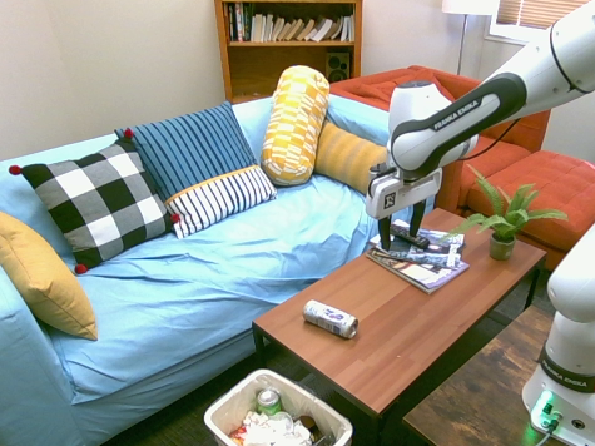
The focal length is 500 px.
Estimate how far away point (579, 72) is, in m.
0.67
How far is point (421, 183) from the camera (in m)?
1.05
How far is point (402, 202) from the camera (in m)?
1.03
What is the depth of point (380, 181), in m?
0.97
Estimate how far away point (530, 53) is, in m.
0.70
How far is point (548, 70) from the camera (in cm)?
68.8
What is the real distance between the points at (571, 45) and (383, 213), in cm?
45.4
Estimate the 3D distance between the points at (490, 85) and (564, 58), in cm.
10.1
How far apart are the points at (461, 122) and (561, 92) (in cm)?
14.4
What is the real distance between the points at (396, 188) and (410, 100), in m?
0.17
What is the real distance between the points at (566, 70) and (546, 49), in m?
0.04
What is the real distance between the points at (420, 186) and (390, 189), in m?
0.09
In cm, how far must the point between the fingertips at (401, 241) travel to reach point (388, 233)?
7.0
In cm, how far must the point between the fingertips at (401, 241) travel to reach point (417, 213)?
7.1
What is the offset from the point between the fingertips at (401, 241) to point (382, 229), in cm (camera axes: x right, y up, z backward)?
-4.6, 2.2, 5.5
